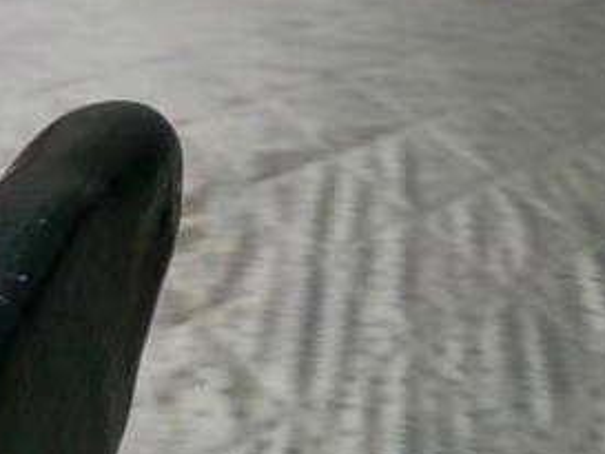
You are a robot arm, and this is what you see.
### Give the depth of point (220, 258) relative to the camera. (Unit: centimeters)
~62.6 cm

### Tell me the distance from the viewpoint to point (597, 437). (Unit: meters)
~0.537 m

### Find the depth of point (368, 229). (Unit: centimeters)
~66.4 cm

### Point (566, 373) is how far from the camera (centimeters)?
~57.3 cm

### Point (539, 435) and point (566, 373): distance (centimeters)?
~5.5 cm

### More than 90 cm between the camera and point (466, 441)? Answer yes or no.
no

